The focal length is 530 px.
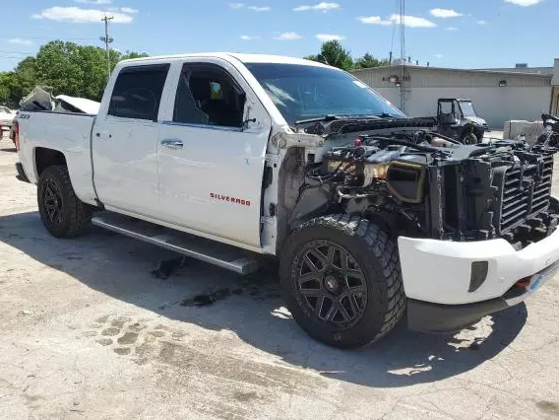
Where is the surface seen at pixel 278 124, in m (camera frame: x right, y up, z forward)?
(-0.01, 0.63, 3.93)

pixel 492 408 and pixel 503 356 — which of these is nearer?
pixel 492 408

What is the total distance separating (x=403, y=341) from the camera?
3908 mm

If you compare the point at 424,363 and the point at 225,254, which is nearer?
the point at 424,363

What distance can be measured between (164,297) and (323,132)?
209cm

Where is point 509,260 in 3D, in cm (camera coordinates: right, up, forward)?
(139, -31, 321)

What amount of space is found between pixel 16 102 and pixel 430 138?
7452 cm

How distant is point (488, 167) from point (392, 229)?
2.45 ft

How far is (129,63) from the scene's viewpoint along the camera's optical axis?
540 centimetres

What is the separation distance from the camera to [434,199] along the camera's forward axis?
3257mm

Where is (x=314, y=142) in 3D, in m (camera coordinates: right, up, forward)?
(0.24, 0.47, 3.70)

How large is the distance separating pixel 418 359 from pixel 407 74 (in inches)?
1585

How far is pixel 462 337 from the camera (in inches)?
156

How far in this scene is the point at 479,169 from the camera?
10.9 feet

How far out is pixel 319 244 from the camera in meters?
3.66

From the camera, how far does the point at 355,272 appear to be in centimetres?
351

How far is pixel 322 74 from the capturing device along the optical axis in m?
5.01

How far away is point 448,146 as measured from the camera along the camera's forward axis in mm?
4016

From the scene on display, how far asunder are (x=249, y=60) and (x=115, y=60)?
81.8 meters

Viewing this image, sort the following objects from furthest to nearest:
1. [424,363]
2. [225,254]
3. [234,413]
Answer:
[225,254] → [424,363] → [234,413]

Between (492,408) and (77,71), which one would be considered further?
(77,71)

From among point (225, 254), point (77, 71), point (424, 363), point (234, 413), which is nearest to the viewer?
point (234, 413)

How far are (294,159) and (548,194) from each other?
7.04ft
